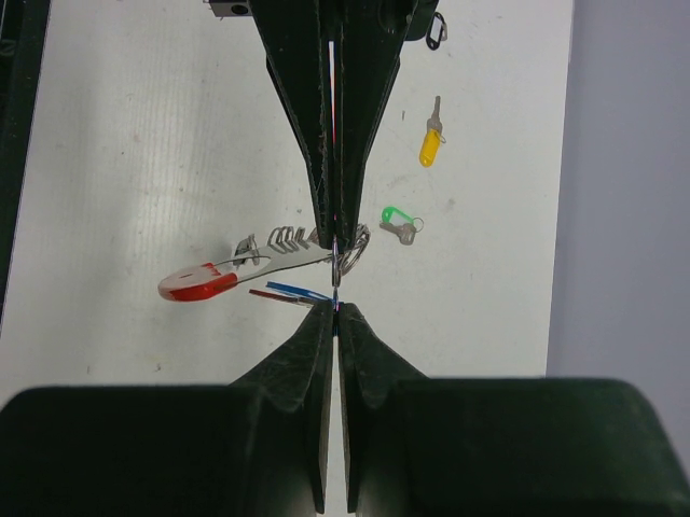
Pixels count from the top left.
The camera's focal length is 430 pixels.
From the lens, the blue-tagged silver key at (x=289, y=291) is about 418 mm away.
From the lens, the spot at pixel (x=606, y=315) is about 632 mm away.
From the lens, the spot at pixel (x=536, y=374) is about 666 mm away.
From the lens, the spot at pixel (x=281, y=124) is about 411 mm away.
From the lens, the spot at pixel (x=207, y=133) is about 369 mm away.
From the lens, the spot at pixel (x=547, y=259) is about 678 mm away.
